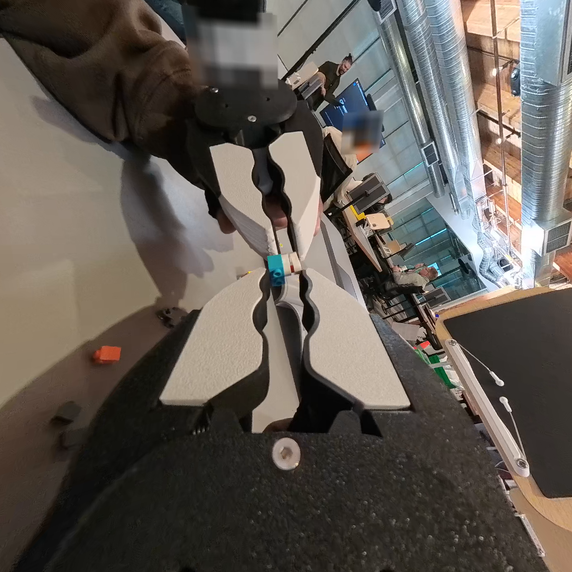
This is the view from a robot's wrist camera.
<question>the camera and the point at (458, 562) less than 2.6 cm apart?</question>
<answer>no</answer>
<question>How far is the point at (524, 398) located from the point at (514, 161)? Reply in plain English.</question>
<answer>About 546.7 cm apart.</answer>
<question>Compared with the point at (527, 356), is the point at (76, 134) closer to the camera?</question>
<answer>yes</answer>
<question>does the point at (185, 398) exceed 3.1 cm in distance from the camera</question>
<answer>yes</answer>
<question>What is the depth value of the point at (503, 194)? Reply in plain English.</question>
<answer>It's roughly 467.0 cm from the lens.</answer>
